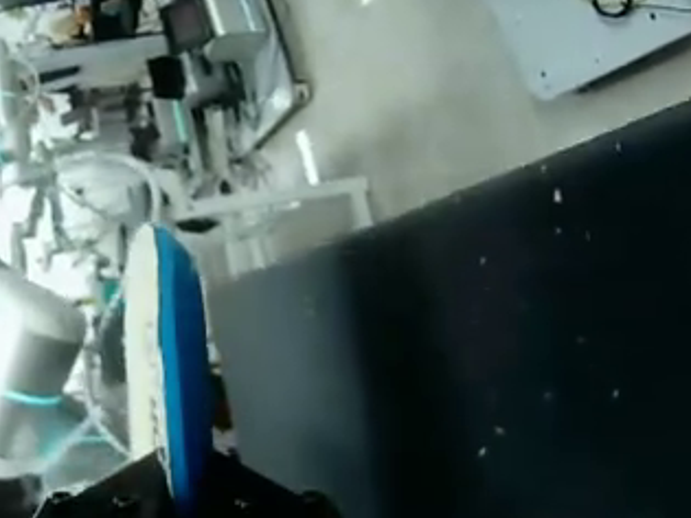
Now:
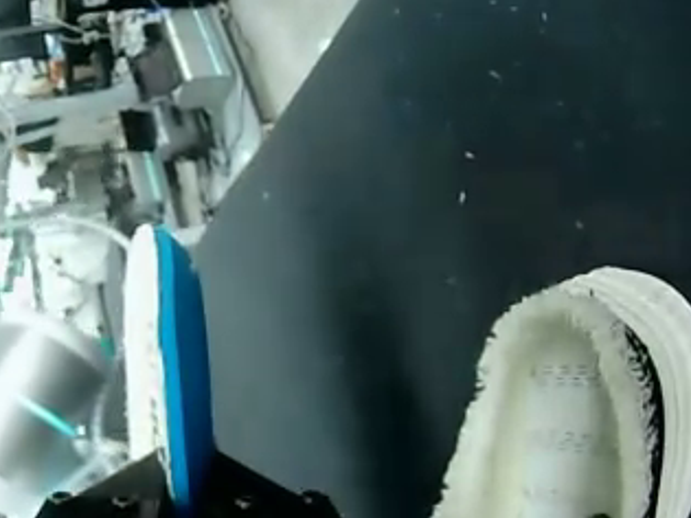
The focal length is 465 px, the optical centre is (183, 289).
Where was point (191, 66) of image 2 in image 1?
[224, 22]
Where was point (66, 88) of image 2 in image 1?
[92, 33]
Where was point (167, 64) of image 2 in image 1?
[199, 18]
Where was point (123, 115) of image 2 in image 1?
[151, 63]
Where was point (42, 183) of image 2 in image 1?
[65, 120]
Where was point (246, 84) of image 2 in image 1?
[280, 41]
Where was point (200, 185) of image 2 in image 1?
[228, 134]
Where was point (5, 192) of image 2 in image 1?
[28, 141]
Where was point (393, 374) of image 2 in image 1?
[394, 514]
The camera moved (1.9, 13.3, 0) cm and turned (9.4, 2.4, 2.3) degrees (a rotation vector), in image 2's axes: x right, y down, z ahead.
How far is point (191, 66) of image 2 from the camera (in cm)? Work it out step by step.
Same point in image 1: (224, 22)
Lens distortion: too large to triangulate
Estimated depth ≈ 172.0 cm
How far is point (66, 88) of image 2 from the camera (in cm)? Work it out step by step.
Same point in image 1: (92, 33)
Lens distortion: too large to triangulate
Estimated depth ≈ 221.2 cm
